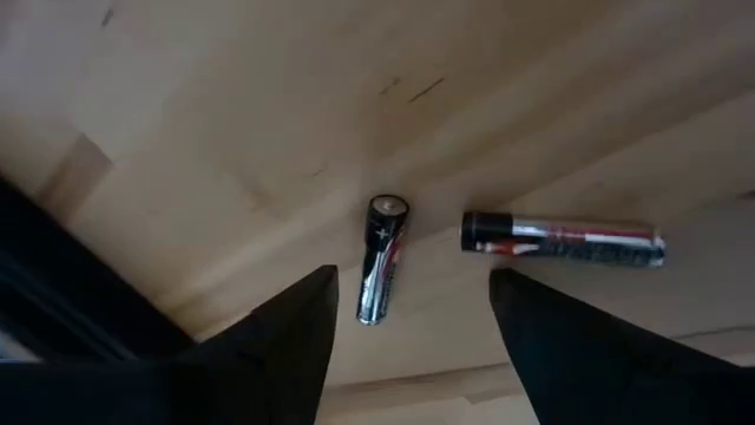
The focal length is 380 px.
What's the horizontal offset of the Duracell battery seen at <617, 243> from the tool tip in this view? Right: 4.4 centimeters
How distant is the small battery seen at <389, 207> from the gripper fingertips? 2.6 centimeters
